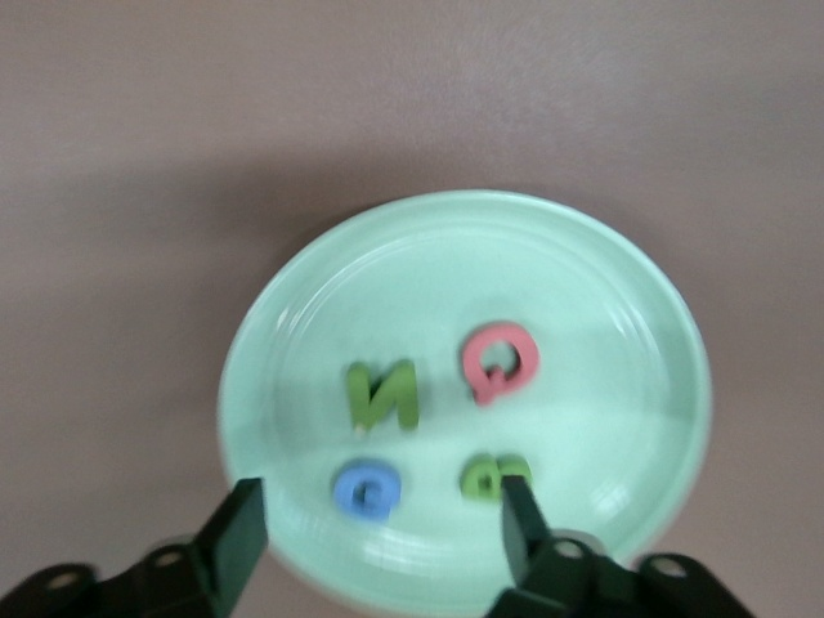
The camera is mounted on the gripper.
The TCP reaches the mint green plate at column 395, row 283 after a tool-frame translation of four millimetres to the right, sixty-six millimetres up and forty-eight millimetres forward.
